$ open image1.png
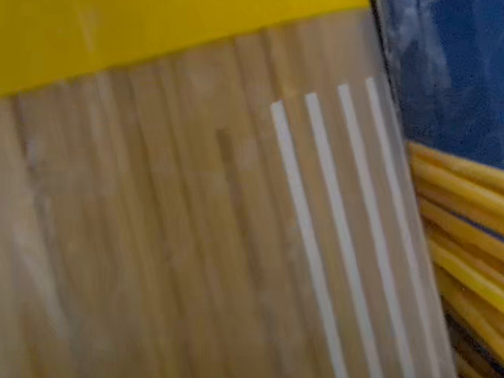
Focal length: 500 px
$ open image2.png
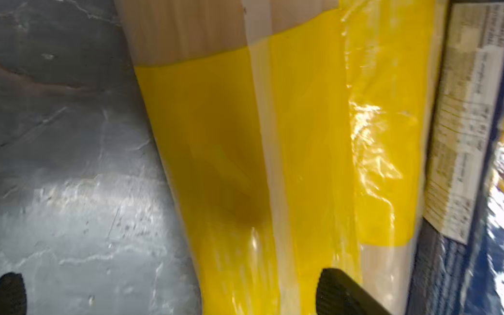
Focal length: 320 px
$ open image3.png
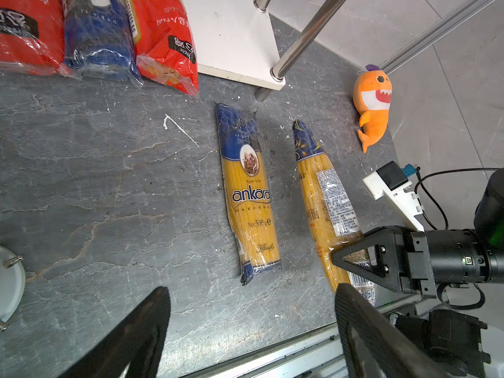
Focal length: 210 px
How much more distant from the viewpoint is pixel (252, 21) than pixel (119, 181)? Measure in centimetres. 12.3 centimeters.
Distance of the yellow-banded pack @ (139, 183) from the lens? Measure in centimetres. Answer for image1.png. 7.5 centimeters.
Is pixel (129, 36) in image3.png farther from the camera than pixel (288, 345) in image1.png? Yes.
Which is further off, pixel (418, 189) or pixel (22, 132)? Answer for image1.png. Pixel (418, 189).
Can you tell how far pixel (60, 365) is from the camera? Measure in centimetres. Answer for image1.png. 7.8 centimeters.
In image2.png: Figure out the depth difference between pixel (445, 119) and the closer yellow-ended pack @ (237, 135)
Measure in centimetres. 6.6 centimeters.
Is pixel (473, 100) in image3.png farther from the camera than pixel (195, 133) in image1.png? Yes.
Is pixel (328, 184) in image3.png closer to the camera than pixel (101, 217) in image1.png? No.
